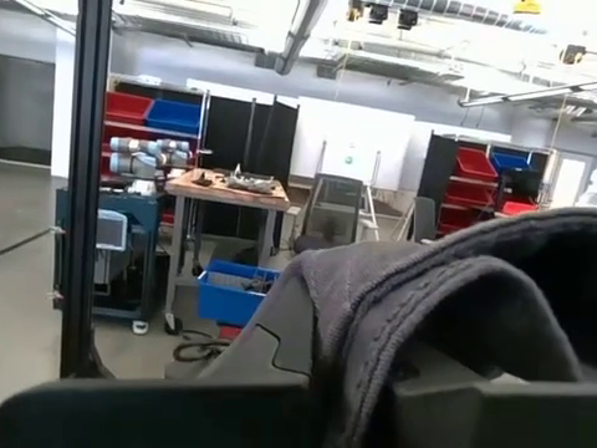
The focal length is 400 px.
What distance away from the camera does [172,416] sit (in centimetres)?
3.4

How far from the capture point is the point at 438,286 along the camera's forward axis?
73mm

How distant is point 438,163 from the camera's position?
5040 mm

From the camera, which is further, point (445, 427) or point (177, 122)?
point (177, 122)

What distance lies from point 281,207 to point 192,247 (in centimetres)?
97.1

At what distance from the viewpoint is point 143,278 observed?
2.721 meters

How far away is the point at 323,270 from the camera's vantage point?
0.098m

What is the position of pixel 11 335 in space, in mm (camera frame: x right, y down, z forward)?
(-1752, 679, 2363)

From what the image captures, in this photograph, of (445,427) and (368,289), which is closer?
(445,427)

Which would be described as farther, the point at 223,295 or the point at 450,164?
the point at 450,164

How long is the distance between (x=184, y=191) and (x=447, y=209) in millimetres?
3200

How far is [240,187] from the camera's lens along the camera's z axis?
2.802 m

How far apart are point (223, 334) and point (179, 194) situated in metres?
0.984

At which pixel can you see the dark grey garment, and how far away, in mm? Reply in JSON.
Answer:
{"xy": [430, 286], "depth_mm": 74}

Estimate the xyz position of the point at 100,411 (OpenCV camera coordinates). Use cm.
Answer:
(-1.7, 1.6, 3.4)

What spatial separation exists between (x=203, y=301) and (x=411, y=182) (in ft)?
12.806

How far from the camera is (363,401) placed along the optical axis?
0.065 meters

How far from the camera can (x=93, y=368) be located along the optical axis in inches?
26.37
